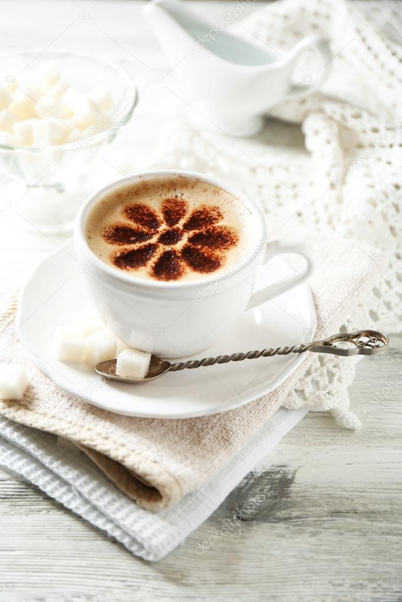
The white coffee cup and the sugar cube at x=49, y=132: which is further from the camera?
The sugar cube.
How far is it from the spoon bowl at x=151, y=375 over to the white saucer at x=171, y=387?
Approx. 0.011 m.
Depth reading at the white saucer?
Approx. 0.445 m.
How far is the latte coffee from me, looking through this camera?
Approx. 0.478 m.
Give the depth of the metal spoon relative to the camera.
Approx. 0.462 m.
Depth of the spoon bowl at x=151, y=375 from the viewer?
Approx. 0.446 m.
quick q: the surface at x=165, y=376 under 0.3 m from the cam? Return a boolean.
False
